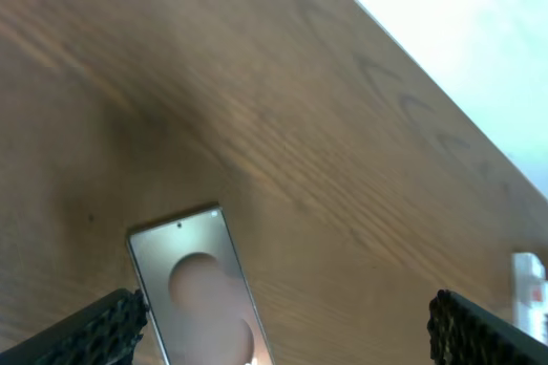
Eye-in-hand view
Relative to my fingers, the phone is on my left.
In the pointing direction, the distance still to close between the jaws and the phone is 113 millimetres.
